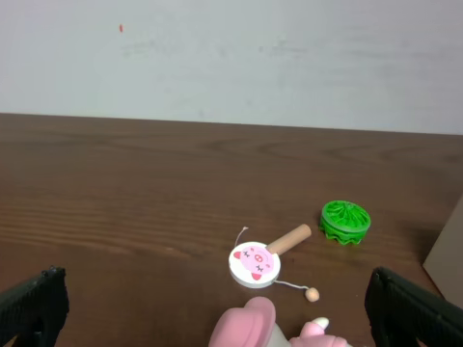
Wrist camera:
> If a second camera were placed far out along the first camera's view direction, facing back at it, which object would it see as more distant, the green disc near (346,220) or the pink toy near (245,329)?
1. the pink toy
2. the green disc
1.
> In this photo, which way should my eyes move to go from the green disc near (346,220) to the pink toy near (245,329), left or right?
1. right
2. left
2.
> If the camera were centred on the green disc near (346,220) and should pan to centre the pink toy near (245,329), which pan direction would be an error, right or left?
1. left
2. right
2.
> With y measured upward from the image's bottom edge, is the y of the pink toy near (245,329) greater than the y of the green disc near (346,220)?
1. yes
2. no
2.
